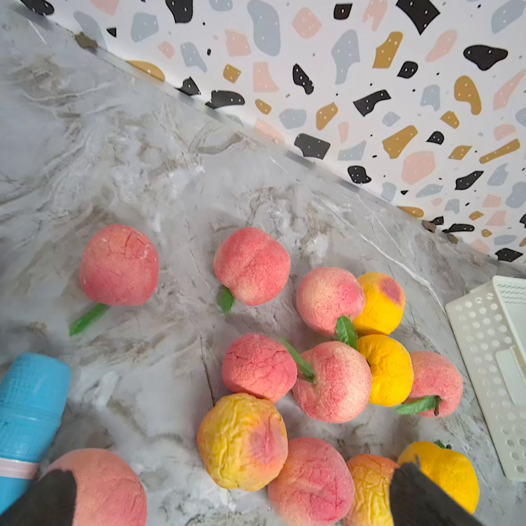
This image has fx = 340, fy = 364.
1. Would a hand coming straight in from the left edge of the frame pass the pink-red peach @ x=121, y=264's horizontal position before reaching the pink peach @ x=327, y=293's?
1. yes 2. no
1.
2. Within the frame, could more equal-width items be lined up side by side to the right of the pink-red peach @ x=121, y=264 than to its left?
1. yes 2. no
1.
